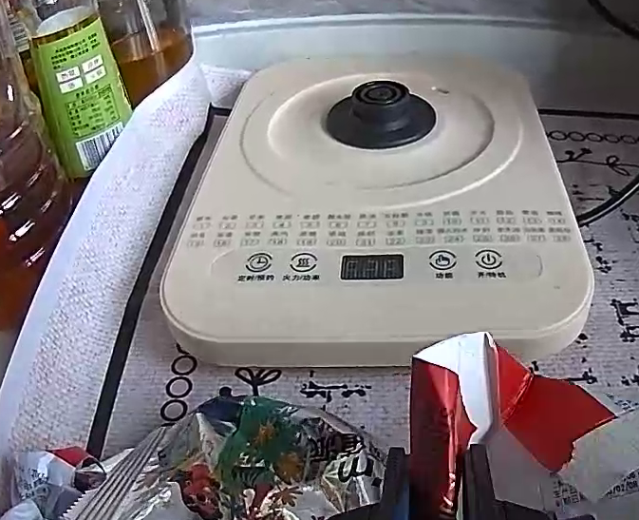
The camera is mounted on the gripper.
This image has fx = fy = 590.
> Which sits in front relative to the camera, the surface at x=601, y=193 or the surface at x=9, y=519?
The surface at x=9, y=519.
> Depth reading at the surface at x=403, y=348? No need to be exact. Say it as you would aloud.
Twenty centimetres.
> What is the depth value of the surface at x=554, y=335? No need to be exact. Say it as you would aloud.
Nineteen centimetres.
